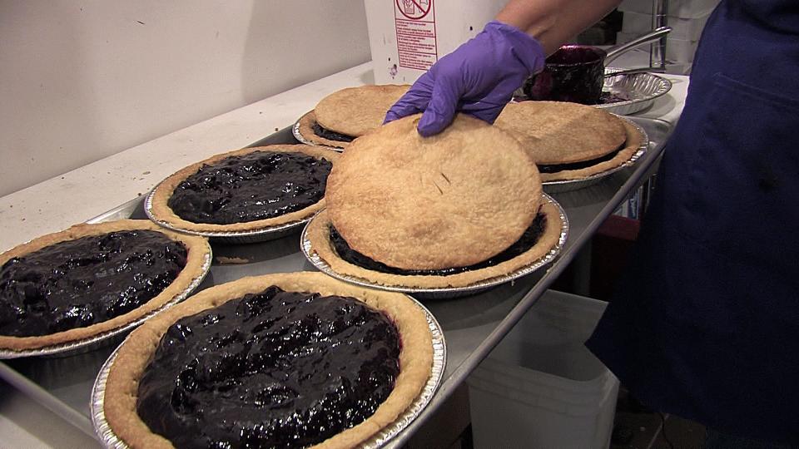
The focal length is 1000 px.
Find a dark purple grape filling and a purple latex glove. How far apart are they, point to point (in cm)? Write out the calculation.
Dark purple grape filling: at (489, 262), depth ≈ 92.7 cm
Purple latex glove: at (473, 79), depth ≈ 100.4 cm
Difference in the image plane ≈ 18.1 cm
Depth difference = 100.4 - 92.7 = 7.7 cm
Total distance = √(difference in the image plane² + depth difference²) = √(18.1² + 7.7²) = 19.7 cm
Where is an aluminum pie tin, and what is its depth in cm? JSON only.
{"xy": [442, 291], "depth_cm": 88.4}
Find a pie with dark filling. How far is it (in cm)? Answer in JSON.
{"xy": [434, 207], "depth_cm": 94.1}
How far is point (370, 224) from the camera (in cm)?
93.8
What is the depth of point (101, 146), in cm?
133.5
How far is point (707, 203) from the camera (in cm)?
93.9
